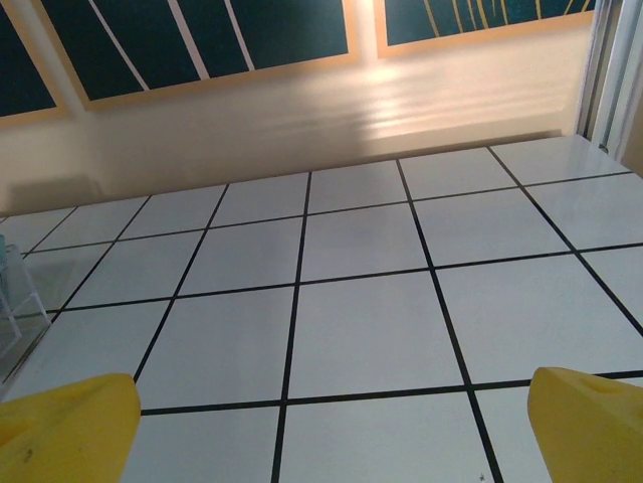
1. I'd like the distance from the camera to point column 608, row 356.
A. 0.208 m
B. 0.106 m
A
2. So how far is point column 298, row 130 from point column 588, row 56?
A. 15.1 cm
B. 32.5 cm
B
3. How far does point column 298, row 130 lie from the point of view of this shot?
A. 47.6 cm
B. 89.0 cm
A
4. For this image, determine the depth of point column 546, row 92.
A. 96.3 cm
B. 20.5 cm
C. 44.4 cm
C
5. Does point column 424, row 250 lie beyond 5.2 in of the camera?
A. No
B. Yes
B
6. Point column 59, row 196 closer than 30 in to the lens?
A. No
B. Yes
B
